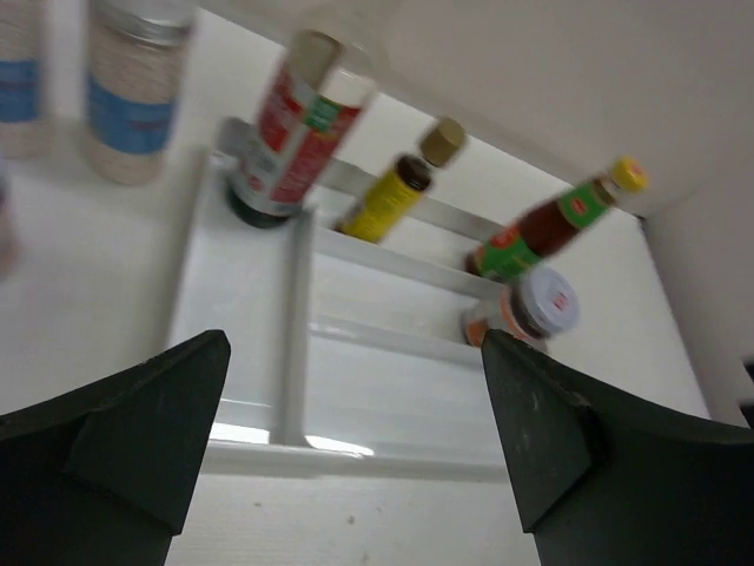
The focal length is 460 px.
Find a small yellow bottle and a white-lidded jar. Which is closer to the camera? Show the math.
Small yellow bottle: at (402, 188), depth ≈ 36.0 cm
White-lidded jar: at (139, 38), depth ≈ 25.1 cm
Compare the depths: 25.1 < 36.0
Closer: white-lidded jar
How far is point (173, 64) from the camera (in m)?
0.275
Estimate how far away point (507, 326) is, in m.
0.415
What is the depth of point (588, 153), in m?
0.724
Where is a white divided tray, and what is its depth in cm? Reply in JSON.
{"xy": [357, 377], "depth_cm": 38.0}
